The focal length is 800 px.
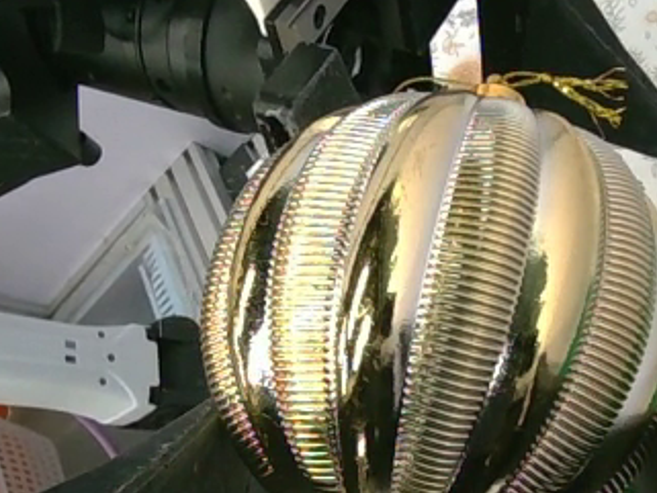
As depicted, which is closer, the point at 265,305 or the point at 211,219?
the point at 265,305

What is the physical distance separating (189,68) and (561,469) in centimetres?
19.0

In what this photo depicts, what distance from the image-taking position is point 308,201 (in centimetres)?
10.8

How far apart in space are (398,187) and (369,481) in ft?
0.125

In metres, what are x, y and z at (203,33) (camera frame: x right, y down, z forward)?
(-0.036, -0.062, 0.249)

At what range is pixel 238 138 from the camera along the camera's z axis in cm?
88.3

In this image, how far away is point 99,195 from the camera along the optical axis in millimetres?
904

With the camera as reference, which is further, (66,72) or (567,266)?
(66,72)

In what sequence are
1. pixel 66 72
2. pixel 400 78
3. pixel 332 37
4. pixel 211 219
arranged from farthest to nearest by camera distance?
1. pixel 211 219
2. pixel 66 72
3. pixel 400 78
4. pixel 332 37

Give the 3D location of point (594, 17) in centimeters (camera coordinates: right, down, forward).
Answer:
(8.6, -7.5, 25.7)

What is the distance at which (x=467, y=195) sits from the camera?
0.326ft

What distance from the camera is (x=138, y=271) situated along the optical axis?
89.7cm

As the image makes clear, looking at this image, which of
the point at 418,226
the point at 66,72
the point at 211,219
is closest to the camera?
the point at 418,226

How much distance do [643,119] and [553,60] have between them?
37mm

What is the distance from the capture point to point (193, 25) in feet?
0.820

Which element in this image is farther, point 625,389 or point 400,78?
point 400,78

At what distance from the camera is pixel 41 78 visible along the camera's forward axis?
11.40 inches

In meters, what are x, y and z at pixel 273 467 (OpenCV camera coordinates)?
(-0.008, 0.031, 0.113)

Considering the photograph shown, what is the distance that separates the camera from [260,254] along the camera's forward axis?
0.360 ft

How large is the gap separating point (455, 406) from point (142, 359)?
0.522 m

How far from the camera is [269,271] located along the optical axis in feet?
0.353

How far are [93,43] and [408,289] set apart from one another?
0.202 meters

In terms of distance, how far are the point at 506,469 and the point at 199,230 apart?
0.767 metres
